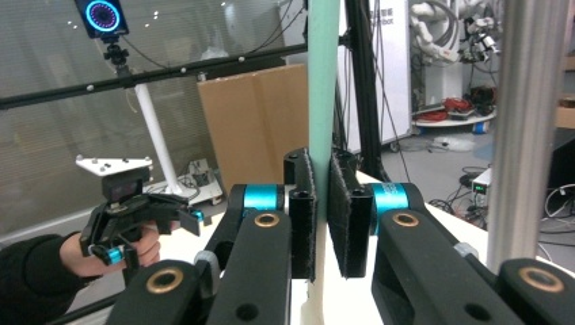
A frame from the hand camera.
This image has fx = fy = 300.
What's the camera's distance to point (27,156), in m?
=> about 2.144 m
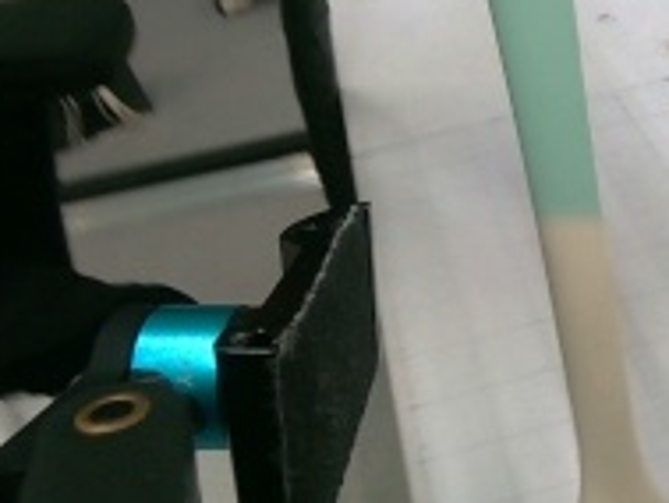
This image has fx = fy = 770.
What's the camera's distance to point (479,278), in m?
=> about 0.272 m
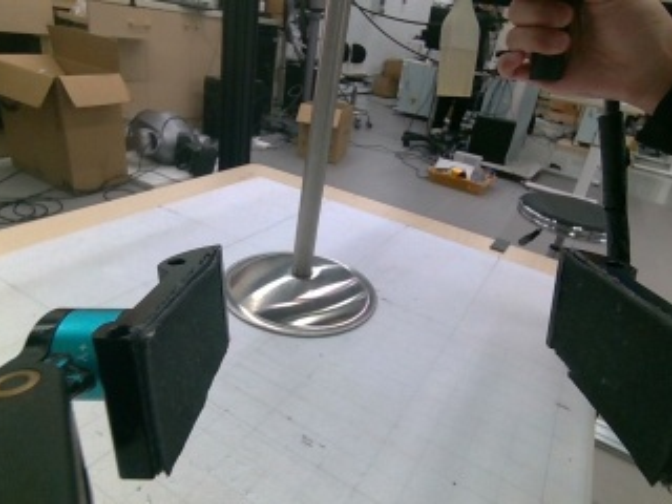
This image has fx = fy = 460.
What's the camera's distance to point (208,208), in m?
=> about 0.576 m
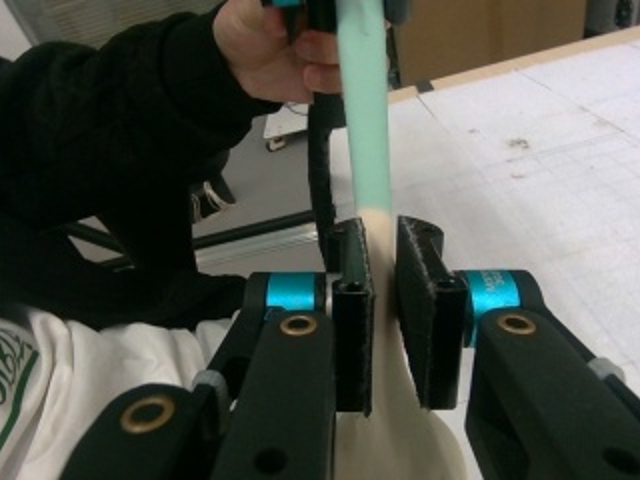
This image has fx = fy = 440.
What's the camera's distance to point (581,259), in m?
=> about 0.252 m
